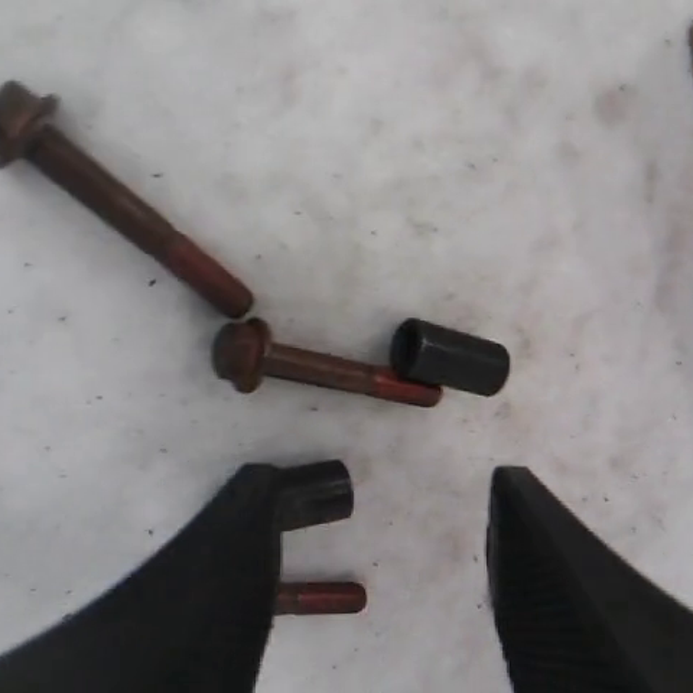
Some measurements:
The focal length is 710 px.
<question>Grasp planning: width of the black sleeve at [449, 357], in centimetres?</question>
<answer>1.7 centimetres</answer>
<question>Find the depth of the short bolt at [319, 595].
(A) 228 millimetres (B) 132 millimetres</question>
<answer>A</answer>
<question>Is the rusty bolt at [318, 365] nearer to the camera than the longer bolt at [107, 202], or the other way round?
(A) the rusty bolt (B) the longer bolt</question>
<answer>B</answer>
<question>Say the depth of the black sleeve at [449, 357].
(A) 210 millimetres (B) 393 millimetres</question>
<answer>A</answer>
